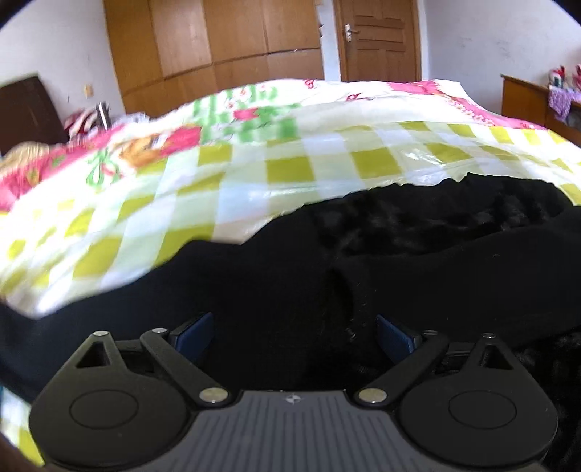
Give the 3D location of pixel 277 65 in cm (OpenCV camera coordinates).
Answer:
(-10.7, -139.8, 167.3)

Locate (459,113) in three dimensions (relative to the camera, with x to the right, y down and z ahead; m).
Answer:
(0.344, -0.285, 0.424)

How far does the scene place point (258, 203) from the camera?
0.278 m

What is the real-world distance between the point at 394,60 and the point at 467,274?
2880 millimetres

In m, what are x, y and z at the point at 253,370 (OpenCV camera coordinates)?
(-0.021, 0.063, 0.136)

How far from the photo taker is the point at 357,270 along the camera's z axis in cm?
16.2

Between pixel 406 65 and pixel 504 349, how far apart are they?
3021 mm

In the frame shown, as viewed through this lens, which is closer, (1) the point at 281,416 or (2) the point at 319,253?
(1) the point at 281,416

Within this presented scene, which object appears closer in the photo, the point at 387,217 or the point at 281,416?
the point at 281,416

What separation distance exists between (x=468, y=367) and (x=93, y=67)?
230.7cm

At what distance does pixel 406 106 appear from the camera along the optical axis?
0.432 meters

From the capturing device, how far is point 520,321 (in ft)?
0.378

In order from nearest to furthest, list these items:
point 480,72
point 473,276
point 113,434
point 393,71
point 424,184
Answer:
point 113,434 < point 473,276 < point 424,184 < point 480,72 < point 393,71

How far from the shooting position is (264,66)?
5.466 ft

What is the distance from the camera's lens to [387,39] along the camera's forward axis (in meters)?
1.923

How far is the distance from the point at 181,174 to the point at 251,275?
0.263 meters

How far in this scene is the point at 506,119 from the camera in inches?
15.86

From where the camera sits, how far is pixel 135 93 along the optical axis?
161.6 centimetres

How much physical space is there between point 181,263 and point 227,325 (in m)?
0.060

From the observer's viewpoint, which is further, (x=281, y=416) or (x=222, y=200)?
(x=222, y=200)

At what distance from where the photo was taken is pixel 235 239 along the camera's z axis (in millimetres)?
239

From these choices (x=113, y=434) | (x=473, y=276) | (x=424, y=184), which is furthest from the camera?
(x=424, y=184)

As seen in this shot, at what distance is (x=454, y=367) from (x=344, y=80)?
2.766 metres
